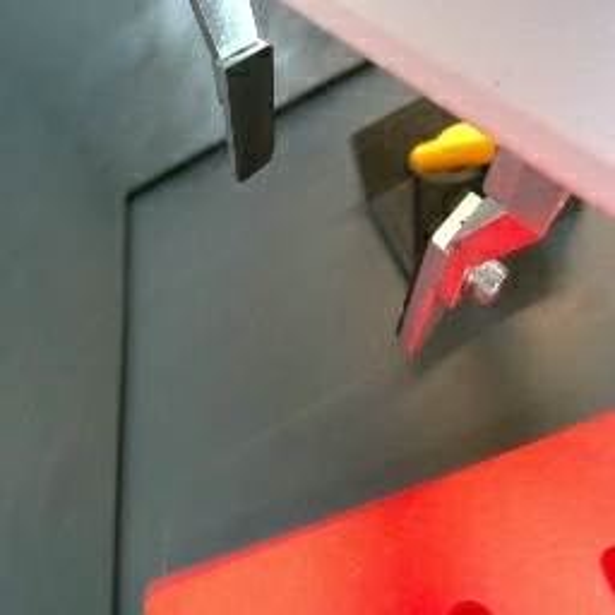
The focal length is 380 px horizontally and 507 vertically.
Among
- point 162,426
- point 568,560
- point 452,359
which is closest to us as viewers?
point 568,560

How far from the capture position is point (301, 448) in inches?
8.57

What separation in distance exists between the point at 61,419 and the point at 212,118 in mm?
255

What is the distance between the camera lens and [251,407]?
0.239 meters

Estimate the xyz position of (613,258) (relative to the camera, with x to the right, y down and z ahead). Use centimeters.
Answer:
(18.7, -2.3, 22.2)

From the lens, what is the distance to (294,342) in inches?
9.99

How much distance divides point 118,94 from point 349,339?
0.309 m

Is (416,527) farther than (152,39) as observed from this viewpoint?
No

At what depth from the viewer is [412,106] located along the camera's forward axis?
0.926 feet

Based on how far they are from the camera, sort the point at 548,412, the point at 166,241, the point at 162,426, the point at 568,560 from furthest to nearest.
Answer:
the point at 166,241 → the point at 162,426 → the point at 548,412 → the point at 568,560

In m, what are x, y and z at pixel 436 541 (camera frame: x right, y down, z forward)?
(0.048, 0.062, 0.134)

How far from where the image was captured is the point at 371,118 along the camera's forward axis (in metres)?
0.349

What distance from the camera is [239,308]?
0.281 m

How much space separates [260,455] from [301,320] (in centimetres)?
7.4

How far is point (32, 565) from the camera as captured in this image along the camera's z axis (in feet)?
0.606

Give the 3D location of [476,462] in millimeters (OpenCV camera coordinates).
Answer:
(90, 58, 190)

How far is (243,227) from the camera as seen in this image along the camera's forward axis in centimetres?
32.3

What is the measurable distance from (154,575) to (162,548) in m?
0.010

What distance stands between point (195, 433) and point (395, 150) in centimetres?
20.9

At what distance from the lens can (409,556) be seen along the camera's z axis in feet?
0.438

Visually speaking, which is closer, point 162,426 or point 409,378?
point 409,378

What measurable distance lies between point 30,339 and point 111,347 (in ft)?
0.166

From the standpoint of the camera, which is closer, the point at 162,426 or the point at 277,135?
the point at 162,426
